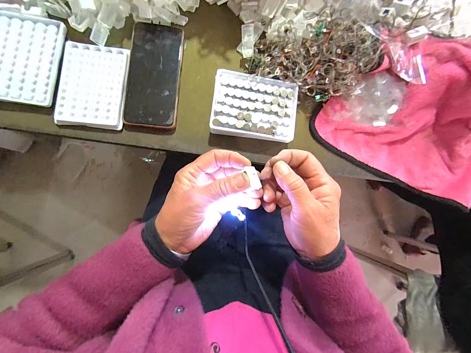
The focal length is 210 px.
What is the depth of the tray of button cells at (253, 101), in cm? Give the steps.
Opposite edges: (212, 100), (296, 111)
Real span: about 13.4 cm
Span in the image = sqrt((296 - 212)^2 + (111 - 100)^2) = 85 px
Distance from the camera = focal length * real span / span in the image = 210 * 13.4 / 85 = 33.1 cm
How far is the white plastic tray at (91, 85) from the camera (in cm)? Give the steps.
Opposite edges: (96, 45), (87, 126)
Real span: about 12.1 cm
Span in the image = sqrt((96 - 87)^2 + (126 - 45)^2) = 81 px
Distance from the camera = focal length * real span / span in the image = 210 * 12.1 / 81 = 31.4 cm
